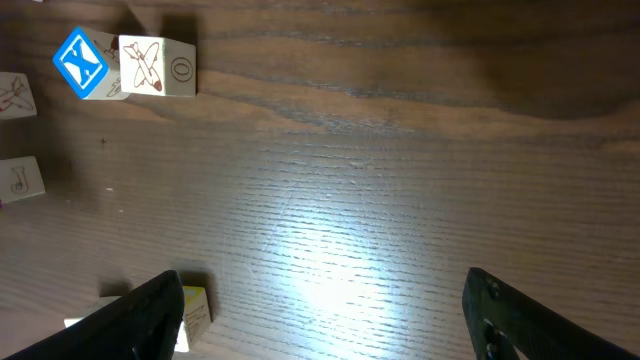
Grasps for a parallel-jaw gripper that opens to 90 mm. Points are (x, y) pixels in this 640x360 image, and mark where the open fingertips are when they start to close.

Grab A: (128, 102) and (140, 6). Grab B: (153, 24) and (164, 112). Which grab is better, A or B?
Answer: B

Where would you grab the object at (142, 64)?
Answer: [[172, 110], [174, 28]]

